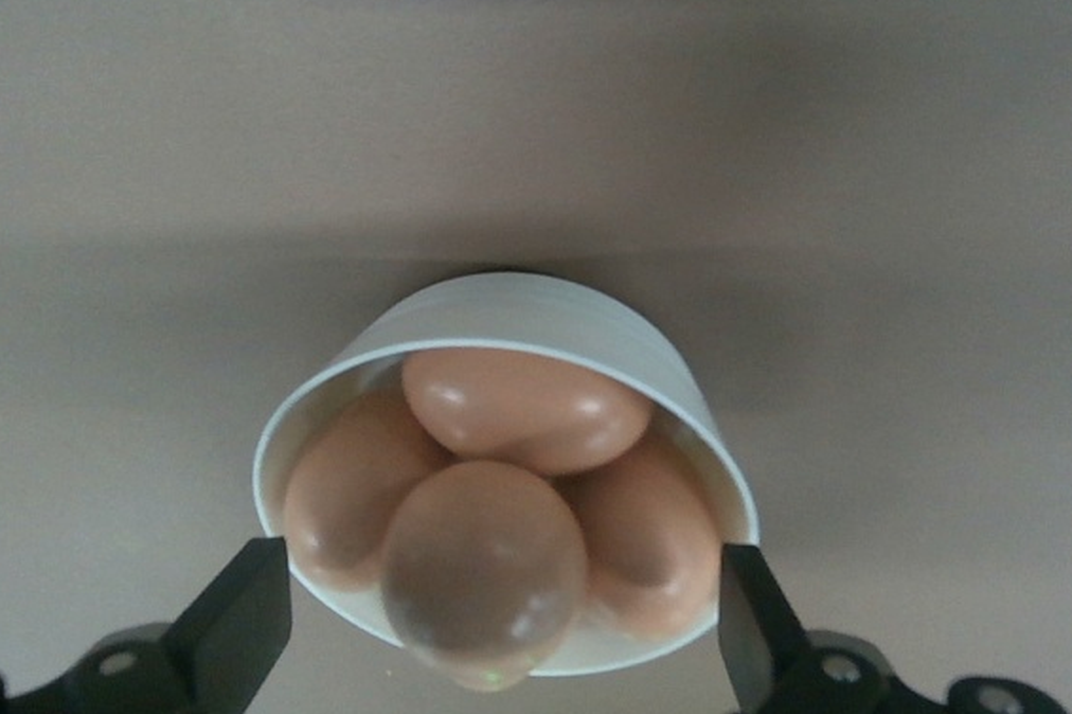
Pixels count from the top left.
- How wide is the egg where the fingers would close on it? (Unit: millimeters)
= 43
- In this picture, how far from the camera is the egg? (Unit: millimeters)
= 141
